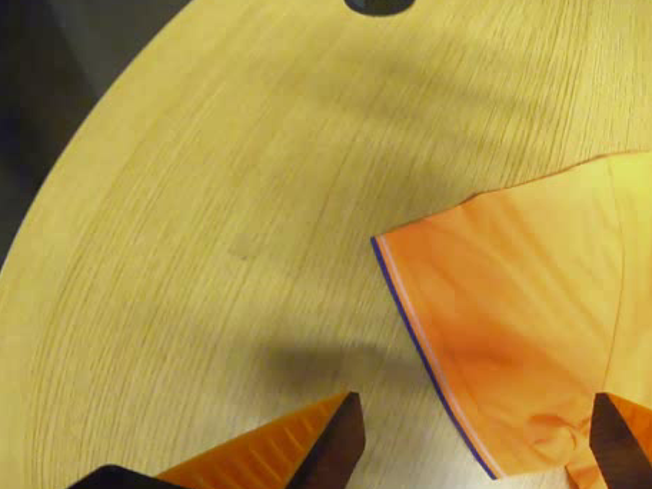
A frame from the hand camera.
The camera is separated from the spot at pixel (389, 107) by 27.3 cm.
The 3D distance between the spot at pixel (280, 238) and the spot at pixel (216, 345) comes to 7.6 cm.
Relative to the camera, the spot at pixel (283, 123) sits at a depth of 27.7 cm.
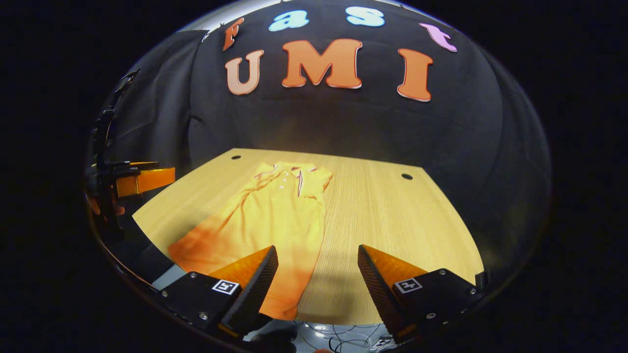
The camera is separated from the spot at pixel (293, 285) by 19.6 cm.
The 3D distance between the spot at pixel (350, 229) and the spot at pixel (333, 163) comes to 40.0 cm.
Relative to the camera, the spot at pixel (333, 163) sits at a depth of 66.8 cm.
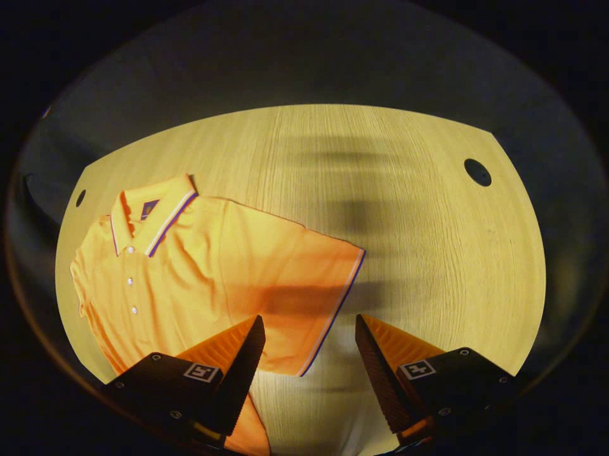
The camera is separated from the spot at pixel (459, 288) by 15.4 cm.
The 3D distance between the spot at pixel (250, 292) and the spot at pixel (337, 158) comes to 19.1 cm.
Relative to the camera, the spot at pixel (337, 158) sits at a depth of 22.6 cm.
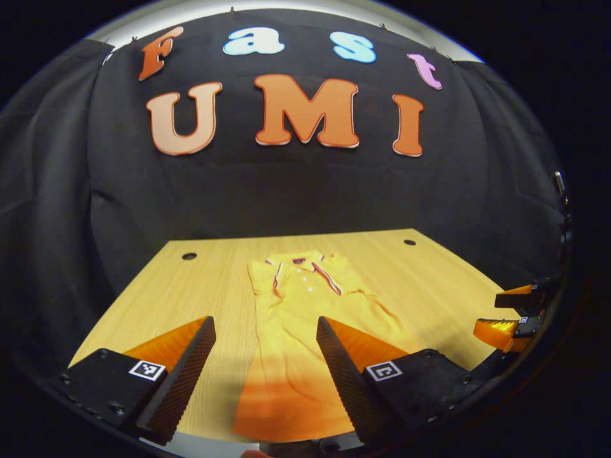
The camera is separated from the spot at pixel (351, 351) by 9.3 cm.
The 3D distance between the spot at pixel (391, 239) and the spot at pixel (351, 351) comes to 76.1 cm.
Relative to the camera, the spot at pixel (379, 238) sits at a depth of 78.5 cm.
